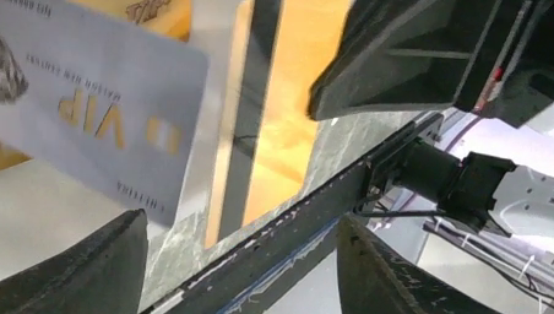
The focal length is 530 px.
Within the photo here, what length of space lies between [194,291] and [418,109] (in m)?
0.258

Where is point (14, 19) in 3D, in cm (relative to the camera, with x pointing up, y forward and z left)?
(4.3, 16.3, 8.2)

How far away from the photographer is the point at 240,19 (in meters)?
0.141

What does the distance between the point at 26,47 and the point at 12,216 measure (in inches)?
2.39

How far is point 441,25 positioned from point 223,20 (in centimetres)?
10.1

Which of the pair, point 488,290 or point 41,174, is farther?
point 488,290

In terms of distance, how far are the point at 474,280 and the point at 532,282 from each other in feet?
0.698

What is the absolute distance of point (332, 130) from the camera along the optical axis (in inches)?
18.93

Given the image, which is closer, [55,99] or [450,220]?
[55,99]

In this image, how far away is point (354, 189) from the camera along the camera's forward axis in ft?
1.959

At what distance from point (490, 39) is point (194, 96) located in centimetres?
13.6

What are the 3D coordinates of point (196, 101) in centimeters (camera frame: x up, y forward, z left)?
(1.5, 14.0, 2.1)

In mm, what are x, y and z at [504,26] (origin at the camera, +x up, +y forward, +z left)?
(52, 212, -90)

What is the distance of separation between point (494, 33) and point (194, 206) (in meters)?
0.139

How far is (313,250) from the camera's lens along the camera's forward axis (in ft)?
1.865

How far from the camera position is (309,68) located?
174 mm

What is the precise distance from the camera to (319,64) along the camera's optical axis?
177 mm

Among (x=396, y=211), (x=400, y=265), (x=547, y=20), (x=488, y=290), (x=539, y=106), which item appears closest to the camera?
(x=400, y=265)

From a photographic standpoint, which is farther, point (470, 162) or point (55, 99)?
point (470, 162)

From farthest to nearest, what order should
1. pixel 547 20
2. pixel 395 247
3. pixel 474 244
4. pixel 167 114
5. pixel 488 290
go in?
pixel 488 290
pixel 474 244
pixel 395 247
pixel 547 20
pixel 167 114

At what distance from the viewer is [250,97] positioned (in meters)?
0.160

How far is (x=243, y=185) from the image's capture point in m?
0.178

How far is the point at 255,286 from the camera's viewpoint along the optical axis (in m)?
0.492
